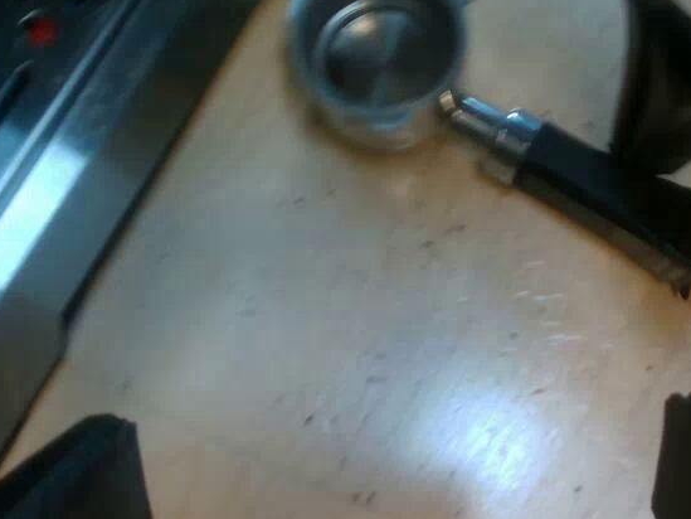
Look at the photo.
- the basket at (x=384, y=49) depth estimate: 280 millimetres
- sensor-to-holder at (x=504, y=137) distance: 266 millimetres
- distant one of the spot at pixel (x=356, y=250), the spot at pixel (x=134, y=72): the spot at pixel (x=356, y=250)
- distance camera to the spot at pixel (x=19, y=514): 87 millimetres
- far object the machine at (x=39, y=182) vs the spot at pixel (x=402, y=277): the spot at pixel (x=402, y=277)
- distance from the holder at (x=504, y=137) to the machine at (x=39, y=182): 150 millimetres
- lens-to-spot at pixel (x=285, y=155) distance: 288 millimetres
